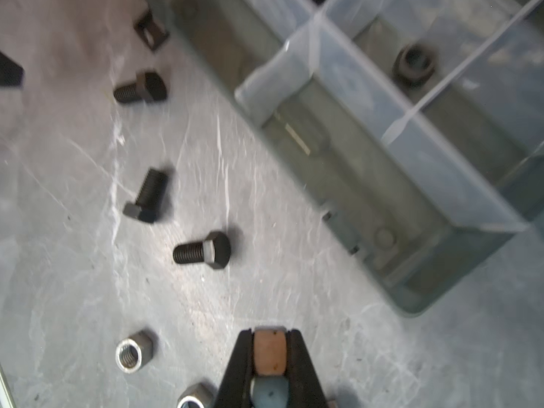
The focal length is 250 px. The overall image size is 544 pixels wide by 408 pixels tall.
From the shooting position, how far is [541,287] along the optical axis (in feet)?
0.53

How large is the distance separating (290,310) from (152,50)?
205 millimetres

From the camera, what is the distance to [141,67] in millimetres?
223

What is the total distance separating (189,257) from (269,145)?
98 mm

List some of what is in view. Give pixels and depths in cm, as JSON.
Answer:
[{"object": "black nut", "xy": [415, 63], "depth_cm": 17.3}]

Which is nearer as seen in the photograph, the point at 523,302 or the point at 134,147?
the point at 523,302

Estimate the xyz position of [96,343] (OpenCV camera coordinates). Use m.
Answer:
(-0.147, 0.109, 0.210)

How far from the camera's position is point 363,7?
0.541 feet

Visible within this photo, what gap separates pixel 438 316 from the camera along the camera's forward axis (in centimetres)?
17.0

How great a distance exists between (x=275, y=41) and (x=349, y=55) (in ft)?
0.30

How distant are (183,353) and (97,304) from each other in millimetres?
86

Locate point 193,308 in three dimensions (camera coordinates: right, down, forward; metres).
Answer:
(-0.062, 0.077, 0.198)

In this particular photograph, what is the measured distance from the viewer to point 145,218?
191 mm

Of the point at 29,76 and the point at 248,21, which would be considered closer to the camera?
the point at 248,21

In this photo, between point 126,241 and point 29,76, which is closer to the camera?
point 126,241

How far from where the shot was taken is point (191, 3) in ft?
0.71

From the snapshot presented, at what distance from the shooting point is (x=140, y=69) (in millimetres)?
223

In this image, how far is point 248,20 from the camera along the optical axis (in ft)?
0.68
